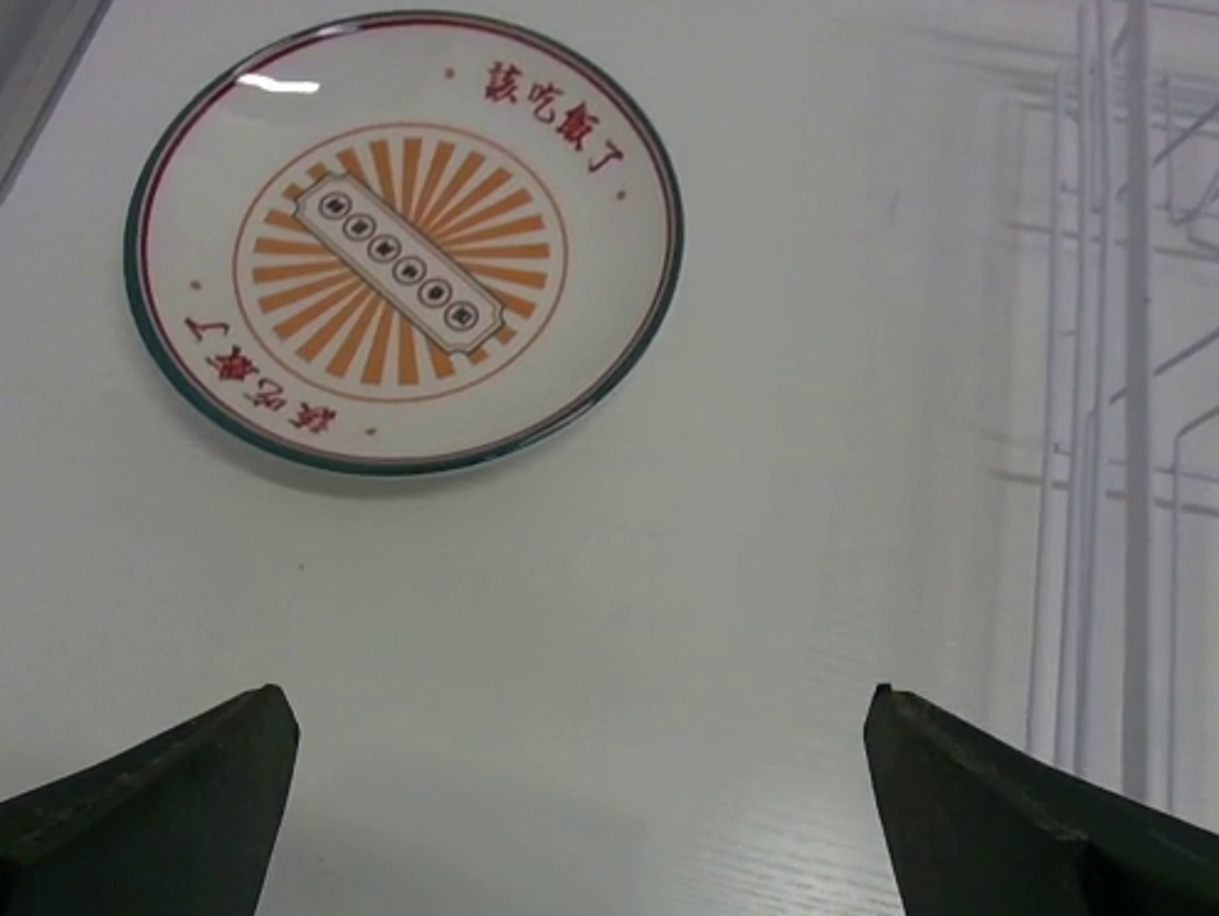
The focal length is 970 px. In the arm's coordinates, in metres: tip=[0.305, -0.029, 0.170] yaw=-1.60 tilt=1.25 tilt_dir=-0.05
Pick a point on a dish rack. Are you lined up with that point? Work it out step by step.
Dish rack: pixel (1215, 581)
Where the gripper would land if lowered vertically: (565, 846)
Error right in the picture ≈ 0.228 m
Error up in the picture ≈ 0.088 m
Picture right, in the arm's axes = (cos(yaw), sin(yaw)) = (cos(-1.60), sin(-1.60)) = (-0.029, -1.000)
Picture up, in the arm's axes = (-sin(yaw), cos(yaw)) = (1.000, -0.029)
Move = error right × picture right + error up × picture up = 0.228 × (-0.029, -1.000) + 0.088 × (1.000, -0.029) = (0.081, -0.231) m
Goal = tip + move = (0.305, -0.029) + (0.081, -0.231) = (0.386, -0.260) m
Length of the move = √(0.081² + (-0.231)²) = 0.245 m
Lined up (within 0.02 m)? 0.245 ≥ 0.02, so no
